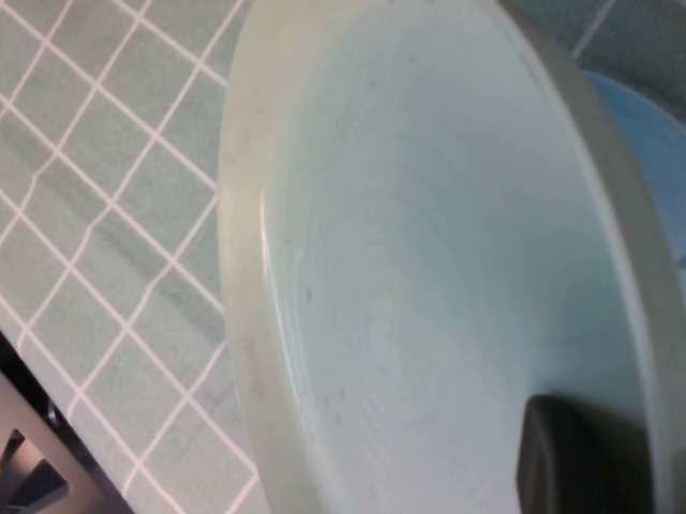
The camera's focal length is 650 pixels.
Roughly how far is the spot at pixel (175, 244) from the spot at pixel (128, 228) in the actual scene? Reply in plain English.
3.4 cm or so.
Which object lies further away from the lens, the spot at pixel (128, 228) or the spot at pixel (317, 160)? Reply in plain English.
The spot at pixel (128, 228) sits farther back.
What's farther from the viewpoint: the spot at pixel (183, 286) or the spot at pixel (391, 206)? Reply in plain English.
The spot at pixel (183, 286) is the farther one.
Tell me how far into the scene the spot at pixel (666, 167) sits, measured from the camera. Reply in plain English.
Looks like 22.0 cm.
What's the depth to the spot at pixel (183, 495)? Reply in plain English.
Roughly 30.0 cm from the viewpoint.
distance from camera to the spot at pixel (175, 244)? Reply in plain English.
I'd say 31.5 cm.
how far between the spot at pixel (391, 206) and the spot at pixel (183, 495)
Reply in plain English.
I'd say 19.2 cm.
